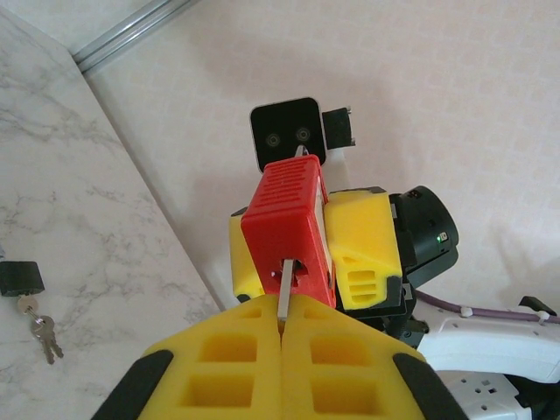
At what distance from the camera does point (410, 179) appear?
0.690 meters.
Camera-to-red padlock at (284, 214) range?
0.091 meters.
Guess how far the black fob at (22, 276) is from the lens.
0.287 meters.
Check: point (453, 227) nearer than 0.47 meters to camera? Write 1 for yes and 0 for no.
1
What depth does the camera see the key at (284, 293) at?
0.085 meters.
